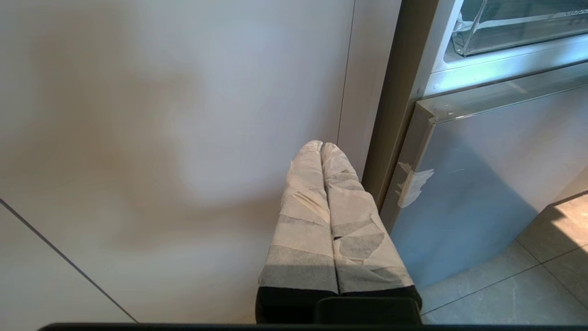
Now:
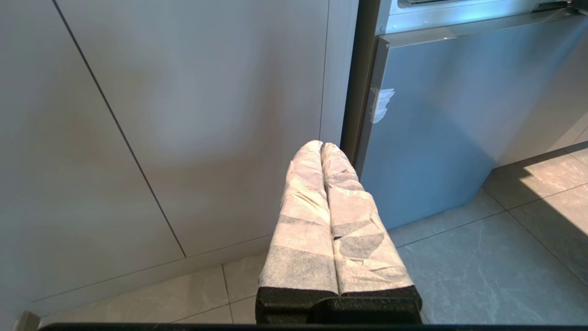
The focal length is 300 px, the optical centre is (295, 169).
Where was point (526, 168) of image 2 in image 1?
[558, 207]
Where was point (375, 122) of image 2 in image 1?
[405, 205]
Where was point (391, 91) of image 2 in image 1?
[429, 172]
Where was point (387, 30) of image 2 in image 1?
[427, 91]
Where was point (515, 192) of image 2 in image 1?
[549, 239]
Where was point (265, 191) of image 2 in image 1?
[260, 275]
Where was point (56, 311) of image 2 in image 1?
out of view
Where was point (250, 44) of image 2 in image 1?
[232, 125]
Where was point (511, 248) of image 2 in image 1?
[553, 316]
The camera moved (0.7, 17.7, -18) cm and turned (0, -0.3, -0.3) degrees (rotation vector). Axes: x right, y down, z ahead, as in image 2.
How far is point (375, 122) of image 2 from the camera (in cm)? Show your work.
Match in image 1: (405, 205)
Lens distortion: small
With the camera's turn undone = (405, 205) rotated by (0, 0.3, 0.3) degrees = (407, 206)
Shift in y = 206 - 122 = 84 px
Pixels from centre = 206 - 169 = 37 px
Depth = (focal length * move down - pixels from centre * move ahead) / shift = (300 * 17.7 - 37 * (-18)) / 84 = (5310 - (-666)) / 84 = 5976 / 84 = 71.1 cm
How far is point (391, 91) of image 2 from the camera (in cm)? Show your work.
Match in image 1: (429, 172)
Lens distortion: small
With the camera's turn undone = (429, 172) rotated by (0, 0.3, 0.3) degrees = (431, 173)
Shift in y = 173 - 91 = 82 px
Pixels from centre = 173 - 169 = 4 px
Depth = (focal length * move down - pixels from centre * move ahead) / shift = (300 * 17.7 - 4 * (-18)) / 82 = (5310 - (-72)) / 82 = 5382 / 82 = 65.6 cm
